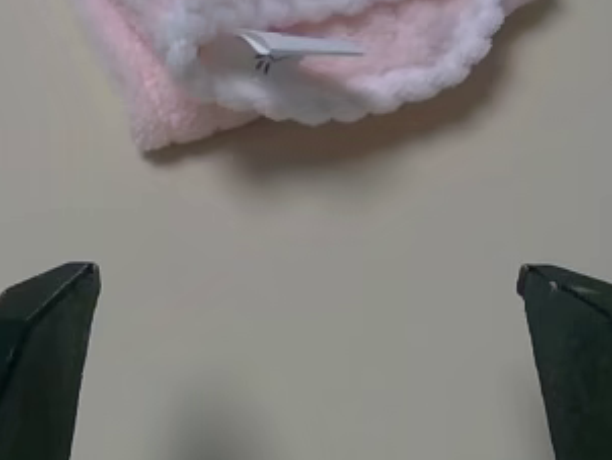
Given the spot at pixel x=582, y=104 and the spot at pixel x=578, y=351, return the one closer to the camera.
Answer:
Of the spot at pixel x=582, y=104 and the spot at pixel x=578, y=351, the shallower in depth is the spot at pixel x=578, y=351.
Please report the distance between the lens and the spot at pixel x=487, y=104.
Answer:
Along the camera's viewing axis, the spot at pixel x=487, y=104 is 20.9 centimeters out.
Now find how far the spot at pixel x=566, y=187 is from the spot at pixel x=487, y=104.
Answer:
The spot at pixel x=566, y=187 lies at a distance from the spot at pixel x=487, y=104 of about 2.9 centimeters.
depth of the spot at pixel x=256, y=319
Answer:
The spot at pixel x=256, y=319 sits 17.3 centimeters from the camera.
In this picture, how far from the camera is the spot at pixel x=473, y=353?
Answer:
The z-distance from the camera to the spot at pixel x=473, y=353 is 17.4 centimeters.
